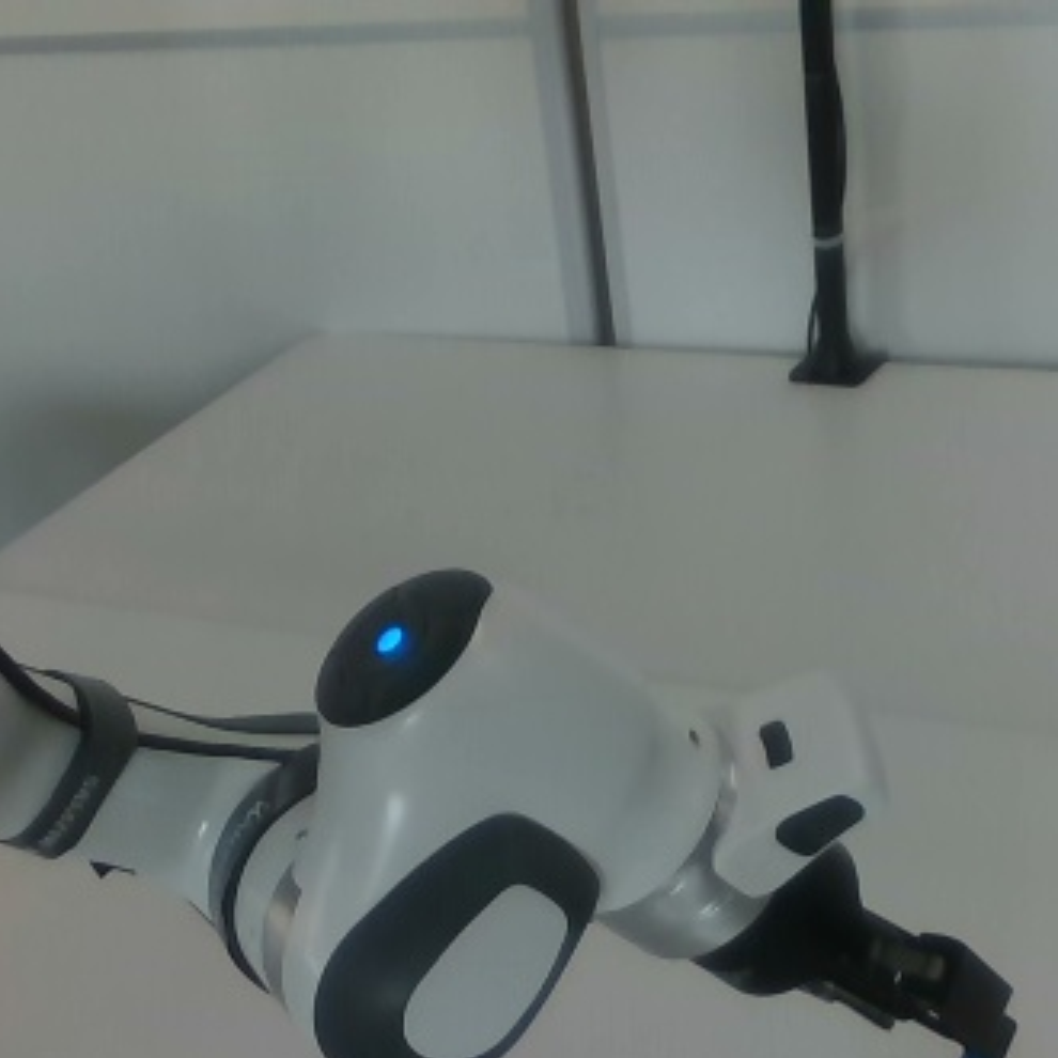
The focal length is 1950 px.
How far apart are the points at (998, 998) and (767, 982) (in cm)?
10.3
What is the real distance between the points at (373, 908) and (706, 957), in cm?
16.1
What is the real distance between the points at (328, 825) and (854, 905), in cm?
22.6
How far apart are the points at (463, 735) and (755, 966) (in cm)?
18.3
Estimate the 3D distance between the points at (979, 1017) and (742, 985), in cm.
10.2
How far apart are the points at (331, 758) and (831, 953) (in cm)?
22.7
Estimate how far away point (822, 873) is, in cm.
75.4
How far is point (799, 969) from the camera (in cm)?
76.2
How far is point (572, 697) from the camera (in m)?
0.653
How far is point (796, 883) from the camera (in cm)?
74.3
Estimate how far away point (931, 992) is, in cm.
75.8
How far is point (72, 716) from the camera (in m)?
0.681
